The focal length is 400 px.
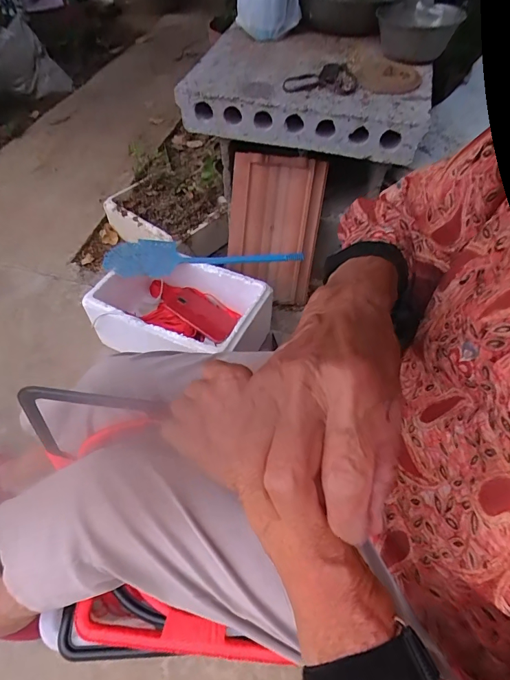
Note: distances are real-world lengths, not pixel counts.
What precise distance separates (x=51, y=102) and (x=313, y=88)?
1.490m

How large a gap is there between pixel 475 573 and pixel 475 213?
0.239 metres

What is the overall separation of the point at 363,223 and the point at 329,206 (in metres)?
0.655

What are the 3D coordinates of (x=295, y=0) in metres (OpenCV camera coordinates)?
(0.090, -0.757, 0.889)

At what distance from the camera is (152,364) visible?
1.356 ft

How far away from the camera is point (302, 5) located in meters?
0.900

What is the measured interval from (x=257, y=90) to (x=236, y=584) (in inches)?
32.60

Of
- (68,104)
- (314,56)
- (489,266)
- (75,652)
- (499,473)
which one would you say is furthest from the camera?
(68,104)

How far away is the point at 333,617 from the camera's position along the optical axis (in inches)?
8.01

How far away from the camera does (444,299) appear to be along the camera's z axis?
0.317 meters

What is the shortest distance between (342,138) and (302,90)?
123mm

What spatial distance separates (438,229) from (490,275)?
3.50 inches

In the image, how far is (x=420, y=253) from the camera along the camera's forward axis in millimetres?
327

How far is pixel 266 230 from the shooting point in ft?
3.182

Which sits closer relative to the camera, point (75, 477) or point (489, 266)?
point (489, 266)

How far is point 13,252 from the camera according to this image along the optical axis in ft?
3.865

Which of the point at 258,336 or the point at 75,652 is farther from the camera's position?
the point at 258,336

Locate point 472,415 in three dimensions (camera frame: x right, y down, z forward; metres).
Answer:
(0.138, 0.048, 0.254)

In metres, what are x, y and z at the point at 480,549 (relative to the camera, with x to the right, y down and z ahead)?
(0.131, 0.123, 0.233)

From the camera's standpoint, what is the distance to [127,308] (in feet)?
3.250

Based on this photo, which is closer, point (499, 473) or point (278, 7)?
point (499, 473)

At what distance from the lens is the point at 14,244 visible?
3.903 ft

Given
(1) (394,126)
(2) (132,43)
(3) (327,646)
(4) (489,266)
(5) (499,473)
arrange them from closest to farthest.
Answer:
(3) (327,646), (5) (499,473), (4) (489,266), (1) (394,126), (2) (132,43)
